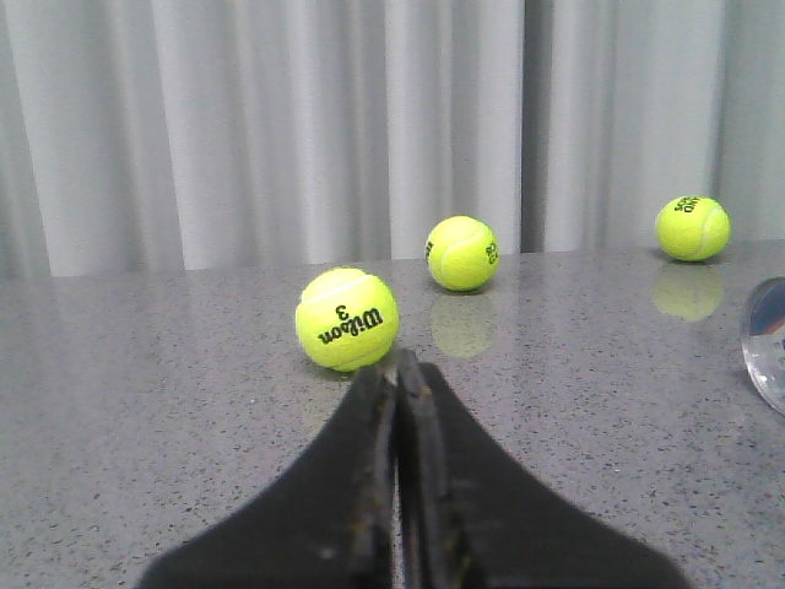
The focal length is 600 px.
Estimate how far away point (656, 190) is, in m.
0.689
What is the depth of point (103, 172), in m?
0.659
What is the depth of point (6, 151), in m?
0.641
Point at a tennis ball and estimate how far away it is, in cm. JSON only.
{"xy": [347, 309], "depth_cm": 37.4}
